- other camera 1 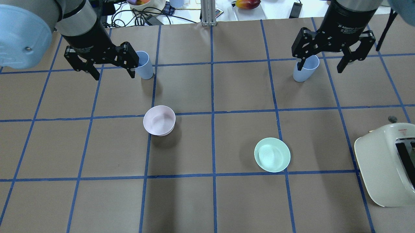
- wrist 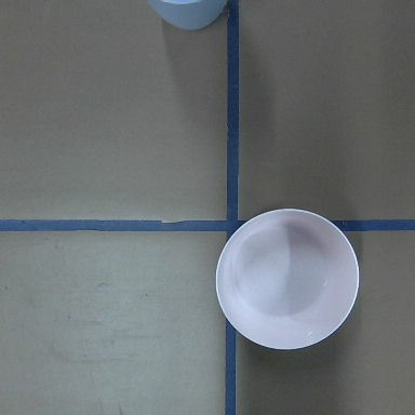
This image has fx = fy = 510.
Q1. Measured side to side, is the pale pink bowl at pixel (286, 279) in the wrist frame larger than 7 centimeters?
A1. Yep.

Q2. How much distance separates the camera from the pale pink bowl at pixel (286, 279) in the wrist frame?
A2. 45.6 centimeters.

